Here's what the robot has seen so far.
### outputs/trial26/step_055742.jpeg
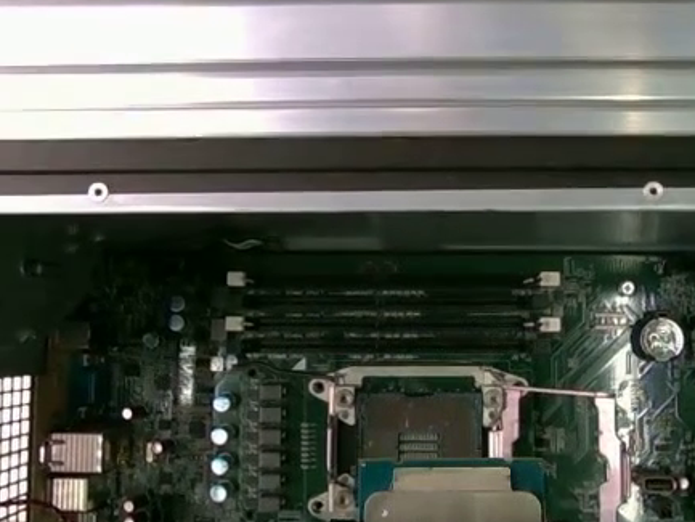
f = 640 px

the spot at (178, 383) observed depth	31 cm.
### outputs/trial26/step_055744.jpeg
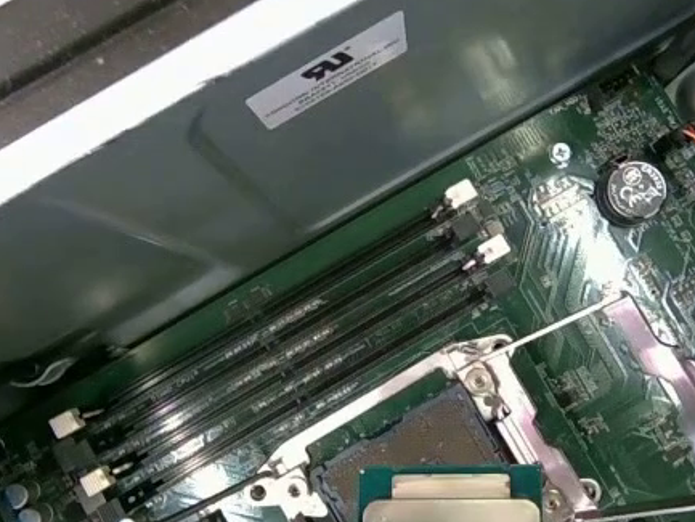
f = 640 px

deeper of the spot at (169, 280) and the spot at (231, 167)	The spot at (169, 280).
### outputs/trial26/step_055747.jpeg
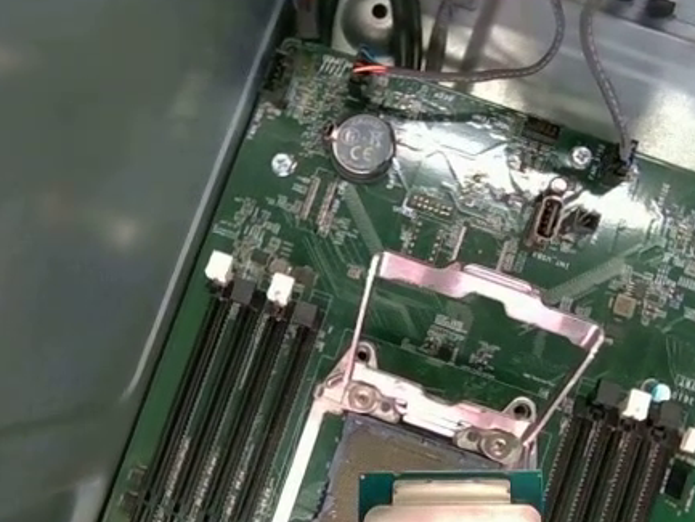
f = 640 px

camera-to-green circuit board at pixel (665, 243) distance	21 cm.
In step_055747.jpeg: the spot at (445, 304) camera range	21 cm.
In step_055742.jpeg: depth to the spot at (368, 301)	30 cm.
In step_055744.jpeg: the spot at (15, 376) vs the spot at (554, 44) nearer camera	The spot at (554, 44).
